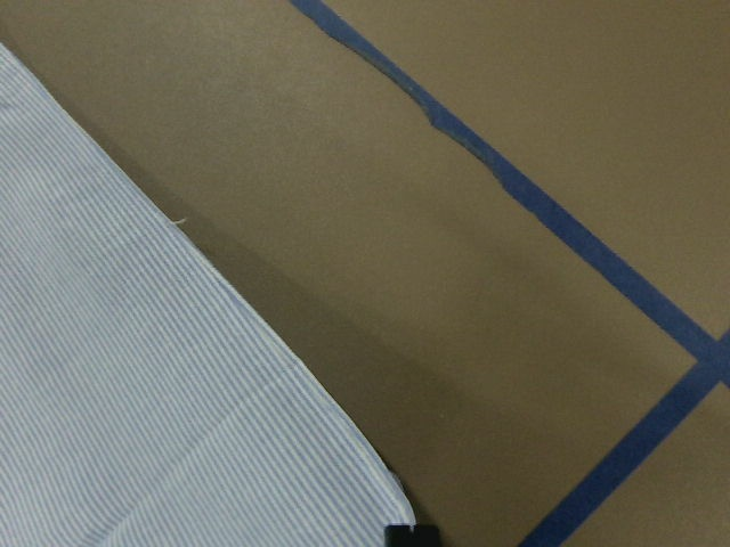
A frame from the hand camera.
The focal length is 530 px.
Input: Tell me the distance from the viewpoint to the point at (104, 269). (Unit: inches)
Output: The point at (104, 269) sits about 9.0 inches away.
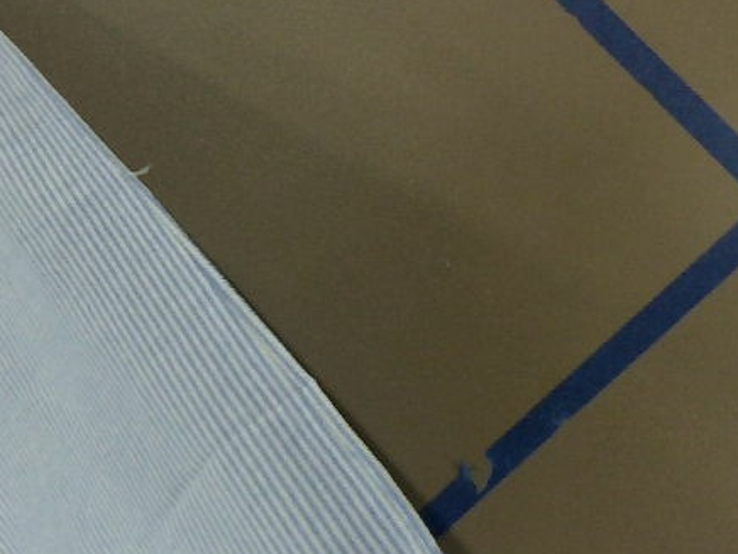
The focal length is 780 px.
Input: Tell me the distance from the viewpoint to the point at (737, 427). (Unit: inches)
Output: The point at (737, 427) sits about 9.1 inches away.
